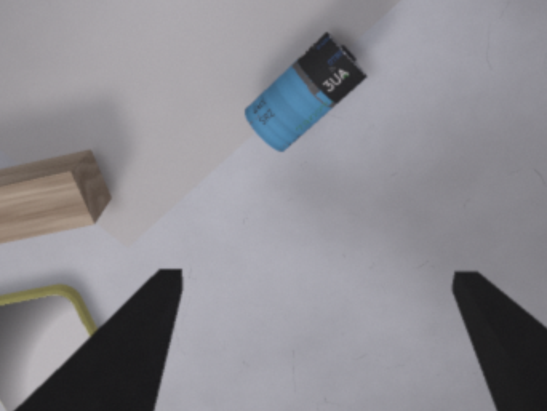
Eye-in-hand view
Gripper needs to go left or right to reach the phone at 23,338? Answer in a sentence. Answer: The phone at 23,338 lies to the gripper's left.
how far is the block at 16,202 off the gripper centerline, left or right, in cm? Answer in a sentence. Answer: The left-right offset of the block at 16,202 with respect to the end effector is 13.2 cm left.
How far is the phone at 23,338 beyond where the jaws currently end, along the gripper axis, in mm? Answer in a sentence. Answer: Ignoring sideways offset, the phone at 23,338 is ahead of the fingertips along the tool axis by 94 mm.
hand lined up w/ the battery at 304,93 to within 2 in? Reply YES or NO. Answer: YES
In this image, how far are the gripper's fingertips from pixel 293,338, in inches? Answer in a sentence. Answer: Measured from the fingertips, pixel 293,338 is 6.5 in away.
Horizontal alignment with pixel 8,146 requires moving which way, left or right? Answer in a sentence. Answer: Measured against the claw, pixel 8,146 lies left.
